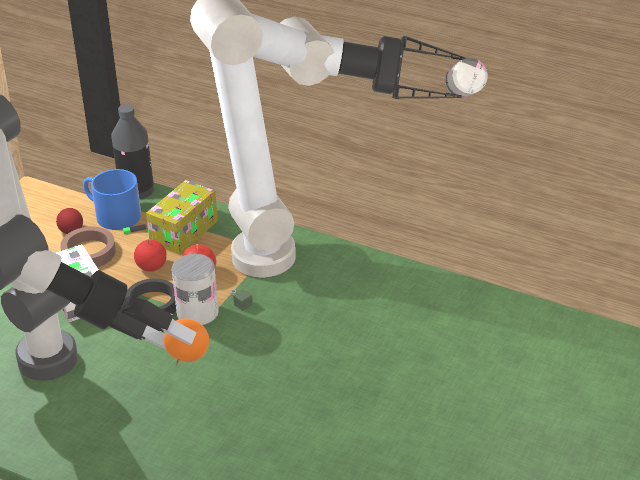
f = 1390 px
Along whichever side is longest, how long is the box at (182, 216)?
Answer: I'd guess 0.14 meters.
Does a 0.04 meters opening suffice to grasp the mug at (114, 198) across its width? Answer yes or no.
Answer: no
Is the box at (182, 216)'s width under 0.07 meters? Answer yes or no.
Answer: no
How far is the cube at (242, 300) located from the ball at (69, 220)?
Answer: It's about 0.41 meters.
